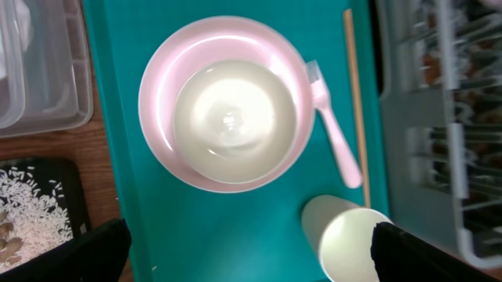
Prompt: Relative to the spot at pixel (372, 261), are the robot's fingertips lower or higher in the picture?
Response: higher

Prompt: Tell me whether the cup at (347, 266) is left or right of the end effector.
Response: right

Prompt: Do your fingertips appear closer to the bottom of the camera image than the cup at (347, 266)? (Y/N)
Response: N

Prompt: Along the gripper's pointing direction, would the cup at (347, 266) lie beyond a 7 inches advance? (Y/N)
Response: N

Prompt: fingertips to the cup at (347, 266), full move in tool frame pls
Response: 3.6 inches to the right; 5.6 inches down; 3.7 inches forward

